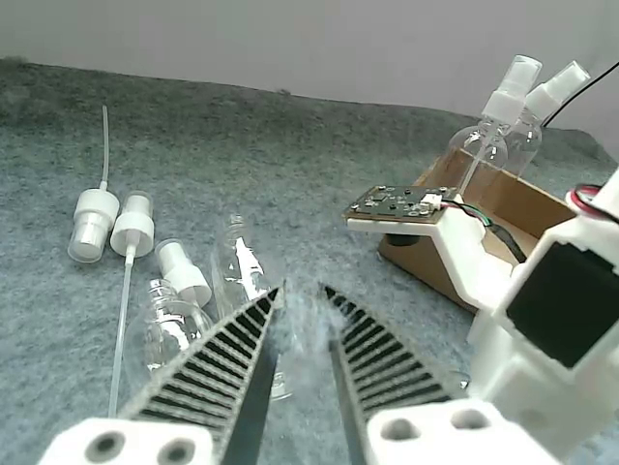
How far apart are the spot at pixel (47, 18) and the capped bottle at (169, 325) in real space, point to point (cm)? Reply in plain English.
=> Between the spot at pixel (47, 18) and the capped bottle at (169, 325), the distance is 29.8 cm.
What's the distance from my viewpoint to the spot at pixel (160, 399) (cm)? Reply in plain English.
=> The camera depth at the spot at pixel (160, 399) is 8.7 cm.
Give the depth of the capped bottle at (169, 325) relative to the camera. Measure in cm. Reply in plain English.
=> The camera depth at the capped bottle at (169, 325) is 23.1 cm.
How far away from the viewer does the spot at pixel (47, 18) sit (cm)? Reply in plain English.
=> The spot at pixel (47, 18) is at a depth of 36.2 cm.
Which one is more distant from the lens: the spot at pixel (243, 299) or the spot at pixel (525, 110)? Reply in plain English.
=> Of the spot at pixel (243, 299) and the spot at pixel (525, 110), the one sitting further away is the spot at pixel (525, 110).
